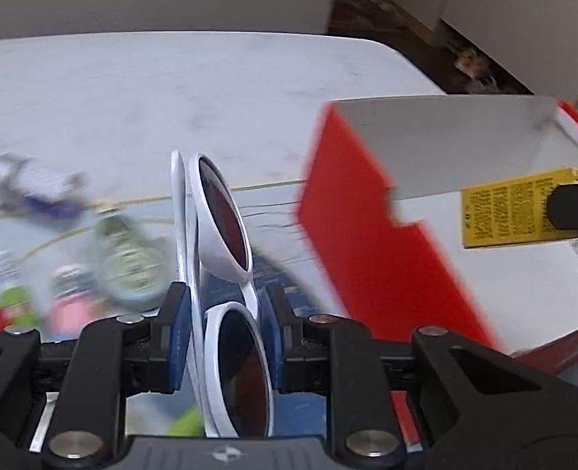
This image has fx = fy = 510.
the spot at (515, 38)-the spot at (185, 431) closer to camera: The spot at (185, 431)
farther from camera (the spot at (32, 77) vs the spot at (111, 379)): The spot at (32, 77)
farther target (the spot at (326, 227), the spot at (218, 104)): The spot at (218, 104)
